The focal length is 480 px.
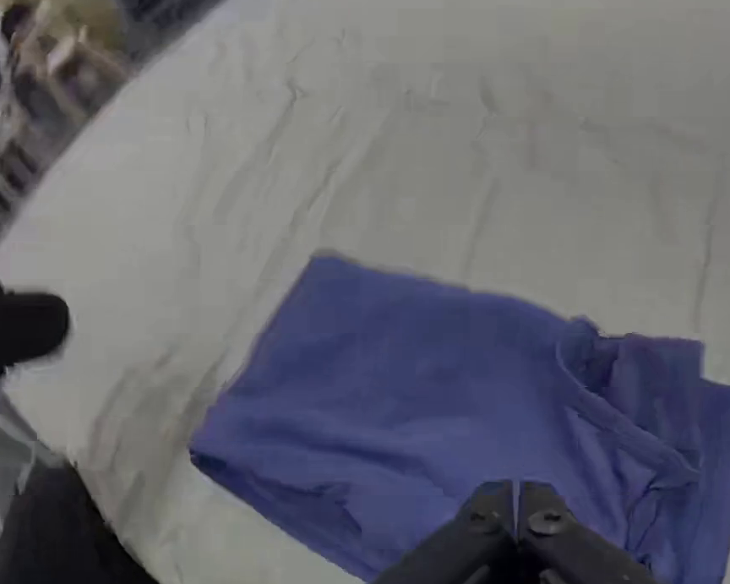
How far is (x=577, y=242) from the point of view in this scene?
11.31 inches

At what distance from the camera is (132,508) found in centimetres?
33.3

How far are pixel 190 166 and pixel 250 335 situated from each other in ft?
0.918

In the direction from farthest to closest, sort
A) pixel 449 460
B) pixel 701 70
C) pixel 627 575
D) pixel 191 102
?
pixel 191 102, pixel 701 70, pixel 449 460, pixel 627 575

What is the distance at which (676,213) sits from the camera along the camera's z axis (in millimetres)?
266

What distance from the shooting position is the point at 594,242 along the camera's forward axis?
0.282 metres

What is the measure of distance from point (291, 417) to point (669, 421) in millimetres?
200

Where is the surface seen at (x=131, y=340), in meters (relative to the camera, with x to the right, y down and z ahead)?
(-0.222, 0.044, 0.426)

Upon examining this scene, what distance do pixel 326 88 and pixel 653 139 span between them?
0.362 metres

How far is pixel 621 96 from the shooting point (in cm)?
34.4

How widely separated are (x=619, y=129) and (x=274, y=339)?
0.301 metres

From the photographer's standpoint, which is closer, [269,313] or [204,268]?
[269,313]

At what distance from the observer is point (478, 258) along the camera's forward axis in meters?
0.313

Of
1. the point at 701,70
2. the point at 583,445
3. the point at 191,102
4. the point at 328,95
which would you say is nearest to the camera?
the point at 583,445

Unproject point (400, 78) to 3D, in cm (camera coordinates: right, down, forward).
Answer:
(2.8, -22.4, 47.8)

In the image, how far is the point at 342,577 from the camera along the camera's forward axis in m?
0.241

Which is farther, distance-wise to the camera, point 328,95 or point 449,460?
point 328,95

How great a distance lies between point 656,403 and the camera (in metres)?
0.190

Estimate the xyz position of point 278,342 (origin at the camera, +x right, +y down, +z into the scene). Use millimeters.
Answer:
(-56, 32, 306)

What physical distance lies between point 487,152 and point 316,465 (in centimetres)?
26.5

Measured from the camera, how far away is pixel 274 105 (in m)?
0.547

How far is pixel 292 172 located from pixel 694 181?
1.142 feet

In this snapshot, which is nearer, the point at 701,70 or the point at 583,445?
the point at 583,445
